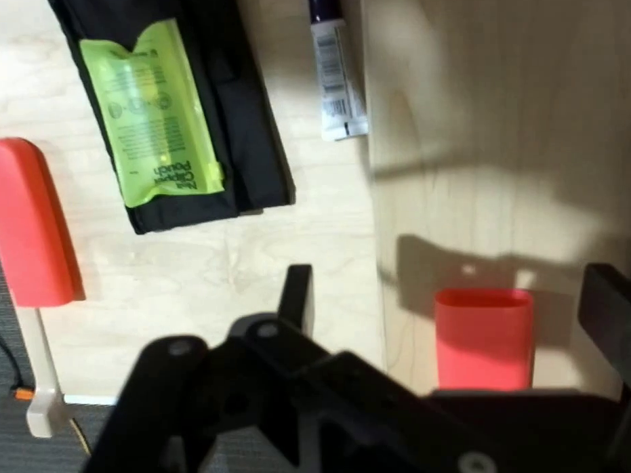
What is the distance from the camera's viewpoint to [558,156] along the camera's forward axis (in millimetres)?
199

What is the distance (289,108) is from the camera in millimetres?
295

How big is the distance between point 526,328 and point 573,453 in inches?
5.73

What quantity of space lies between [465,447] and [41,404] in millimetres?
420

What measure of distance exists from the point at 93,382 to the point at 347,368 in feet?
1.203

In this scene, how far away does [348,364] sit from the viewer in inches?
3.75

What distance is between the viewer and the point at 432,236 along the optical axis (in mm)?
223

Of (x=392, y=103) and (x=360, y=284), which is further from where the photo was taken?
(x=360, y=284)

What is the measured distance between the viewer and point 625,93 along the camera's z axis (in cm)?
18.6

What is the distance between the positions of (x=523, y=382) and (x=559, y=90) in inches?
5.16

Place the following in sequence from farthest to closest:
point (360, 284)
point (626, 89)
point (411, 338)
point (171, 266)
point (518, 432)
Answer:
point (171, 266), point (360, 284), point (411, 338), point (626, 89), point (518, 432)

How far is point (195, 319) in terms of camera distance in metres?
0.361

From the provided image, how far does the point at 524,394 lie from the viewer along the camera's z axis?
9.5 centimetres

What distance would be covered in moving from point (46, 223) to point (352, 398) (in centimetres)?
32.2

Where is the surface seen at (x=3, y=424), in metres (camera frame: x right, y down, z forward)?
(-0.879, 0.534, 1.494)

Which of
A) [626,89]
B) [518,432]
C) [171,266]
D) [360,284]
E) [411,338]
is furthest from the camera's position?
[171,266]

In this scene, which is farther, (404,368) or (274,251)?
(274,251)

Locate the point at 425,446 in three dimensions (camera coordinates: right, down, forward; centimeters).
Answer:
(1.6, 3.1, 7.2)

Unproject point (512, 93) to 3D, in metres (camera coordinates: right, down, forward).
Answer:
(0.080, -0.058, 0.196)

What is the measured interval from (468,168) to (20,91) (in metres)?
0.287

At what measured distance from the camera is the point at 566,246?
8.27 inches

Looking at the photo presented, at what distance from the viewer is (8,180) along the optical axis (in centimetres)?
33.5
